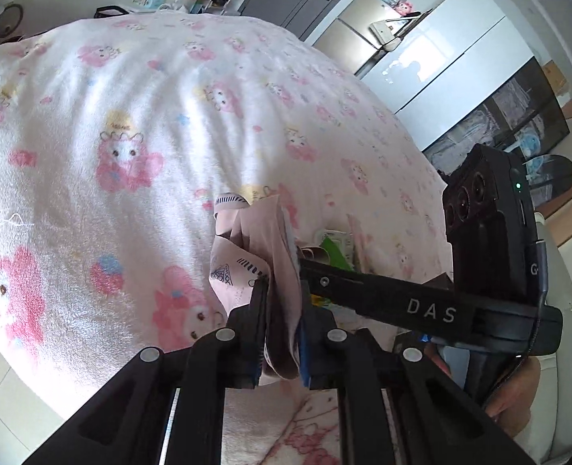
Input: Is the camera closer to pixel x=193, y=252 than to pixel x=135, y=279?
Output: no
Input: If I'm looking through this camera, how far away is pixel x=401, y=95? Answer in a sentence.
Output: It's 1526mm away.
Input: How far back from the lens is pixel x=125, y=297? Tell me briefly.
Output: Somewhere near 149mm.
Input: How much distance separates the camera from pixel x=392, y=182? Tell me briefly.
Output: 617mm.
